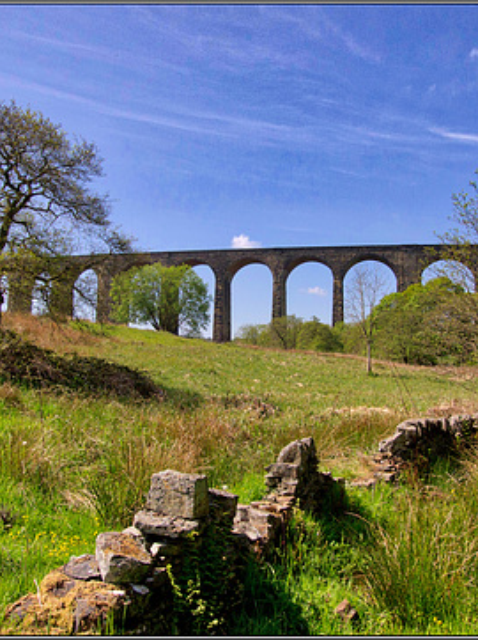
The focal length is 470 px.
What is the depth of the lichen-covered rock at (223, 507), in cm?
366.6
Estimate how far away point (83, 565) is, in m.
2.861
